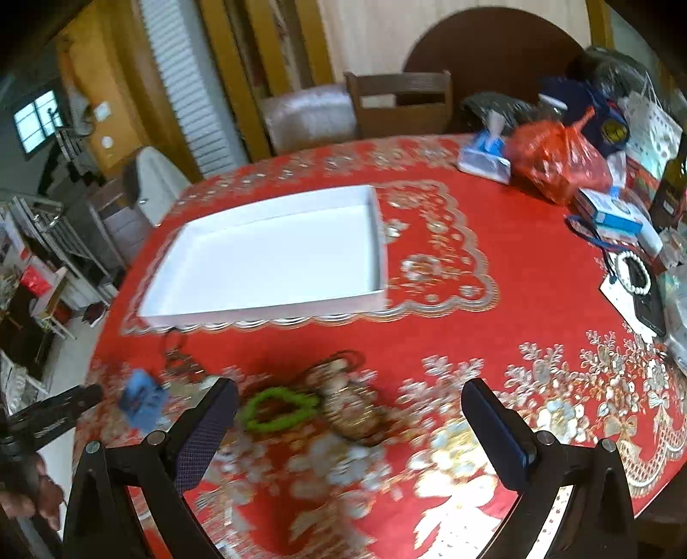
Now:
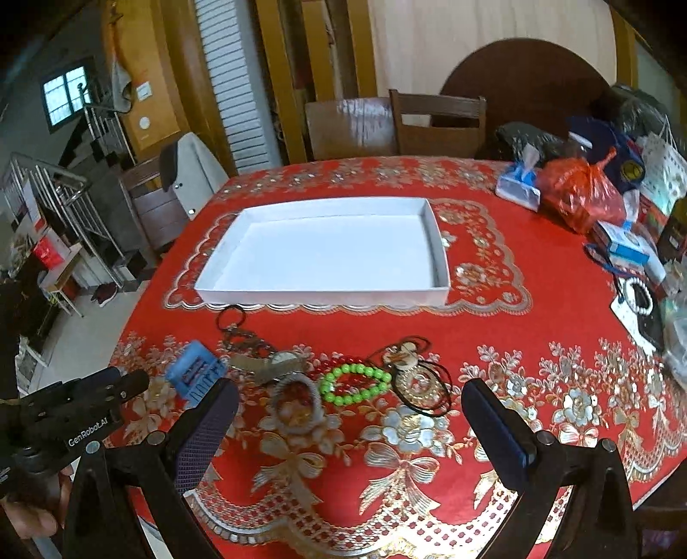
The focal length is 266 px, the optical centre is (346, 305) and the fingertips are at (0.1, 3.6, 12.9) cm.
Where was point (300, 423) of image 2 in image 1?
[229, 450]
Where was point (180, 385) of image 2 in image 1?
[130, 414]
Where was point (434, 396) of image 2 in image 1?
[367, 422]
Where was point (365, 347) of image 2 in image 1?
[294, 366]
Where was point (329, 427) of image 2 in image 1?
[255, 456]
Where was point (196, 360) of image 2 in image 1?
[140, 388]
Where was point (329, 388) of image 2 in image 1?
[250, 415]
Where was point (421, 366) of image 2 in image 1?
[352, 387]
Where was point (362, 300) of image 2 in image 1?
[290, 313]
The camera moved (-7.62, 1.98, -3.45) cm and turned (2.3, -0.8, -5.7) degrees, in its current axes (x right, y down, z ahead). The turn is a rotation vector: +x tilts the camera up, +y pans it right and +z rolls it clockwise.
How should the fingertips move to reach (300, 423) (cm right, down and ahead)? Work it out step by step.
Same point in image 1: (229, 450)
Lens distortion: too large to triangulate
Depth ≈ 23.9 cm
Right of the camera ≈ -4.5 cm
Down from the camera ≈ 11.6 cm
From the fingertips = (right, down, depth) - fingertips = (-4.5, 11.6, 23.9) - (0.1, 3.6, 12.9) = (-4.6, 8.0, 11.0) cm
Between the fingers? no
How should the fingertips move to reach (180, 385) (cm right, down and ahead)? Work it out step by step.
Same point in image 1: (130, 414)
Lens distortion: too large to triangulate
Depth ≈ 24.9 cm
Right of the camera ≈ -18.8 cm
Down from the camera ≈ 9.1 cm
From the fingertips = (right, down, depth) - fingertips = (-18.8, 9.1, 24.9) - (0.1, 3.6, 12.9) = (-18.9, 5.5, 12.0) cm
Between the fingers? no
